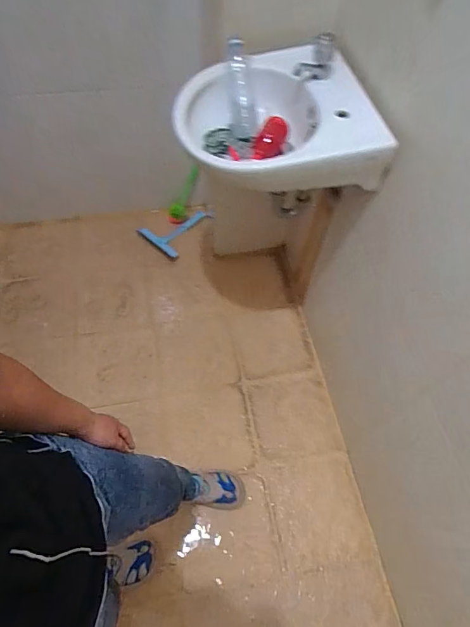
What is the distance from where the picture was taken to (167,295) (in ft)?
5.282

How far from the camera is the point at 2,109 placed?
1.657m

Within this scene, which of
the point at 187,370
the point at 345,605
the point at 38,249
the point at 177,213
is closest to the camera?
the point at 345,605

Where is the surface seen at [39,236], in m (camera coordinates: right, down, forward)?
(-0.797, -0.314, 1.649)

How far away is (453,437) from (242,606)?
0.788 meters

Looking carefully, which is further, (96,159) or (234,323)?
(96,159)

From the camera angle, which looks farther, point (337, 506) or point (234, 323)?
point (234, 323)

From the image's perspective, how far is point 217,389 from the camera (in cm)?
143.3

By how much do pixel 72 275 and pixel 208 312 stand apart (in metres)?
0.558

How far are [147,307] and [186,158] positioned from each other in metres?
0.629

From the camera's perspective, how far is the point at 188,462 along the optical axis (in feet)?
4.282

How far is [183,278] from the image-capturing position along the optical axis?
5.400ft

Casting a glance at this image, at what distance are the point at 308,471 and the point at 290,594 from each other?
0.334 m

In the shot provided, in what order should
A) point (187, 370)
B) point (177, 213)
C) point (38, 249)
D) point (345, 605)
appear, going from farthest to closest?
point (177, 213)
point (38, 249)
point (187, 370)
point (345, 605)

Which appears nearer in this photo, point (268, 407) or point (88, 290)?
point (268, 407)

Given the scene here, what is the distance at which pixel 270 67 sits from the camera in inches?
37.70

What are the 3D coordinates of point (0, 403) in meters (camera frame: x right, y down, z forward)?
(-0.259, 0.099, 0.448)

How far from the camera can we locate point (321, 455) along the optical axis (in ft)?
4.339

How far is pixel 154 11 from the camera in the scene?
3.591 ft

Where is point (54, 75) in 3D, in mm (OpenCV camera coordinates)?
(-657, -867, 1472)

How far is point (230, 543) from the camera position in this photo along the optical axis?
119.5cm

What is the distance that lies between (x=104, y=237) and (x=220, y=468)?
102.7cm

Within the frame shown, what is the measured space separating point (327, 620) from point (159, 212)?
159.4 cm
